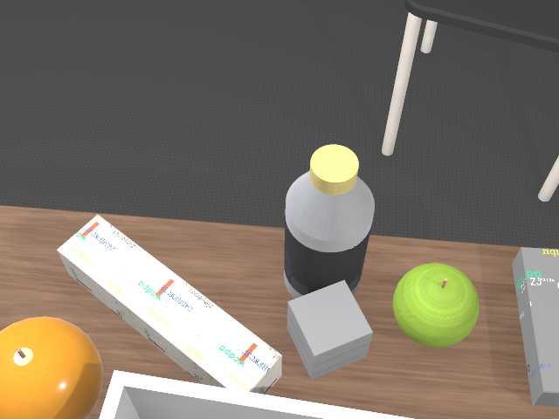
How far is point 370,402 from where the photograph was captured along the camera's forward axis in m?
0.503

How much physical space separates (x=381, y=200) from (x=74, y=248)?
1.199 m

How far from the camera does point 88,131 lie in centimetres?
177.5

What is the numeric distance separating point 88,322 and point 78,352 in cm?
8.2

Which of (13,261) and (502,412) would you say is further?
(13,261)

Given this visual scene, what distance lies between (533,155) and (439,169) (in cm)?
23.7

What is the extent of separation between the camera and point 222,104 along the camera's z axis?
1828 millimetres

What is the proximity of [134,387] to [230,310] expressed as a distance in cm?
12.6

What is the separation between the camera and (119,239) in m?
0.532

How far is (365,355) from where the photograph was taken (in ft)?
1.701

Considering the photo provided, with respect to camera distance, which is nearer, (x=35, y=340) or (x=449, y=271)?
(x=35, y=340)

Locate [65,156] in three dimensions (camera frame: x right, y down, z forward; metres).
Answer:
(-0.519, -0.128, 1.729)

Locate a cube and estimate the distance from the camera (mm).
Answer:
[328, 329], 487 mm

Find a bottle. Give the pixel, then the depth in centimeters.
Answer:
(327, 223), 45.7 centimeters

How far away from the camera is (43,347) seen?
447mm

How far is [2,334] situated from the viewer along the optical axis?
0.458 metres

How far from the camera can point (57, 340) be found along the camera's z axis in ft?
1.486

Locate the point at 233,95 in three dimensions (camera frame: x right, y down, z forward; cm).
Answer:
(-11.8, -29.4, 184.5)

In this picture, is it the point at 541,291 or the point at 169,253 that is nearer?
the point at 541,291
